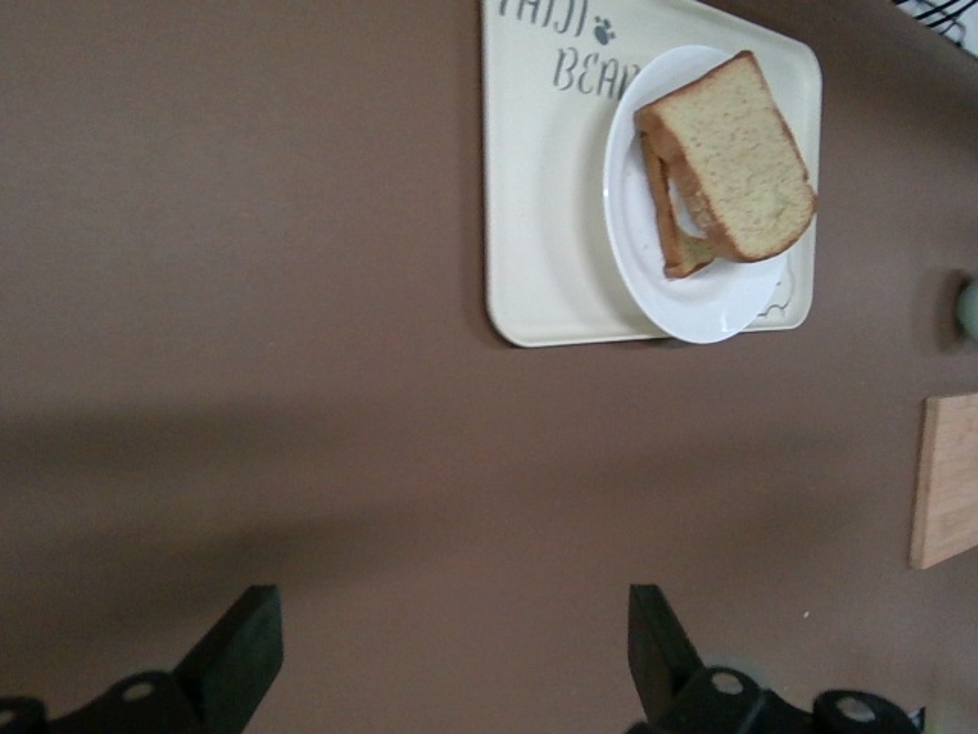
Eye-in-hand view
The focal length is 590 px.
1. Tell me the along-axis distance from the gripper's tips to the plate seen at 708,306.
35.2 centimeters from the fingertips.
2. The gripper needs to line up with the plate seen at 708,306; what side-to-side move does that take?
Maybe 19.4 centimeters right.
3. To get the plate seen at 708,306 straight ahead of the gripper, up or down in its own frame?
Move the gripper up.
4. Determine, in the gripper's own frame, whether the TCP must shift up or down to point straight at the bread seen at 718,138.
You'd move up.
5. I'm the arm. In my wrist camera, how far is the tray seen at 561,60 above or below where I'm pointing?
25.9 centimeters up.
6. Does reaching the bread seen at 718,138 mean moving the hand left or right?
It's right for the bread seen at 718,138.
